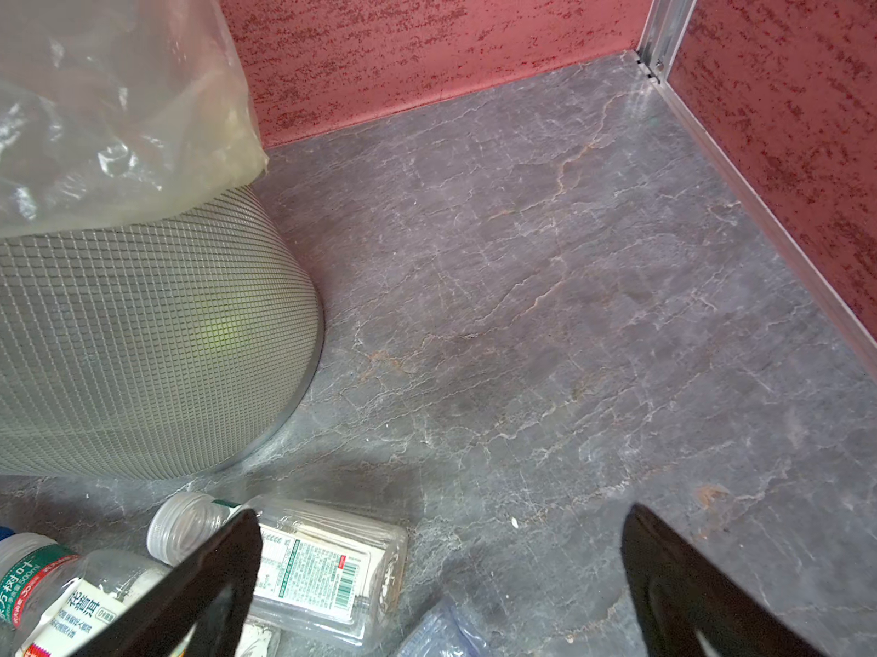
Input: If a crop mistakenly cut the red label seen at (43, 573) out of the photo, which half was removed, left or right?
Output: left
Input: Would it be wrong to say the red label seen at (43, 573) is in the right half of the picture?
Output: yes
